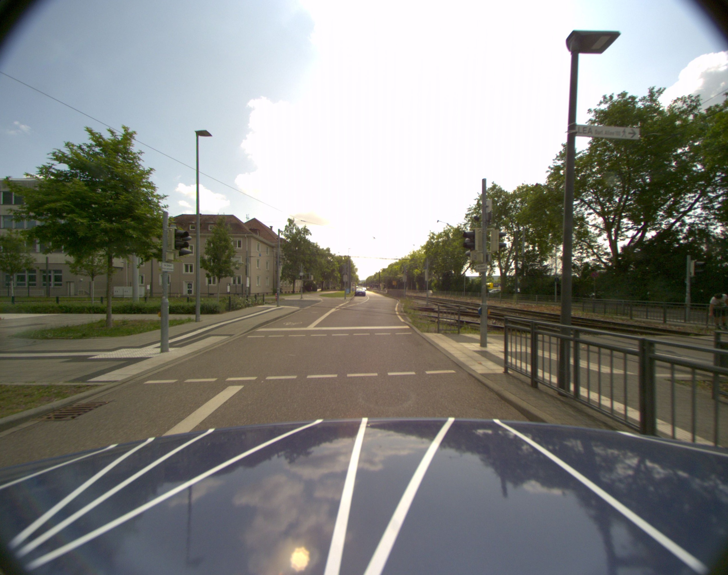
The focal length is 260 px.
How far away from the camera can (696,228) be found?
1932 cm

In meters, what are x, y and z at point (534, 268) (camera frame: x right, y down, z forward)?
(24.00, -3.06, 36.34)

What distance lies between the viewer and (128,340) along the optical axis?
8.46 meters

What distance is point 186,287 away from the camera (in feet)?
136

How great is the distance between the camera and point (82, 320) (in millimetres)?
12223

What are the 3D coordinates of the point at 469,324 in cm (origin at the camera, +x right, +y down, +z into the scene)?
(377, 123, 926)

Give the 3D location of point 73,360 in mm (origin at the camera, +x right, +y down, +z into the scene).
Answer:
(-6981, 1684, 6113)

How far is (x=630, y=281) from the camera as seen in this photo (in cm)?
2385

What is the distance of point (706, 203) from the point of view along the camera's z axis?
1886 centimetres

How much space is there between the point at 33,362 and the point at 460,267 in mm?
66360

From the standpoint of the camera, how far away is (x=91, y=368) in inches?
218

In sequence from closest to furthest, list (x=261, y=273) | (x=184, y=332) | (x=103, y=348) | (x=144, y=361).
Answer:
(x=144, y=361)
(x=103, y=348)
(x=184, y=332)
(x=261, y=273)

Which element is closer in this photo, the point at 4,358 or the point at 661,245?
the point at 4,358

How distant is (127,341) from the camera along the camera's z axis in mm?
8239

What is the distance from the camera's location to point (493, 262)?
51245 millimetres

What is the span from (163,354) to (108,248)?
652 cm

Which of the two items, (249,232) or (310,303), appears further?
(249,232)

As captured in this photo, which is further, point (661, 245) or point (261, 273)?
point (261, 273)

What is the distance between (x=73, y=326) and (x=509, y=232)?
195ft

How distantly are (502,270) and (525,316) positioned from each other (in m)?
37.6

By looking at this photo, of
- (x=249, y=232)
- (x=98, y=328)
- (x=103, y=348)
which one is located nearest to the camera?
(x=103, y=348)

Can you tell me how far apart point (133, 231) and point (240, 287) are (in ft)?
112

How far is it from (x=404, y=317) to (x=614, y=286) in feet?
90.7
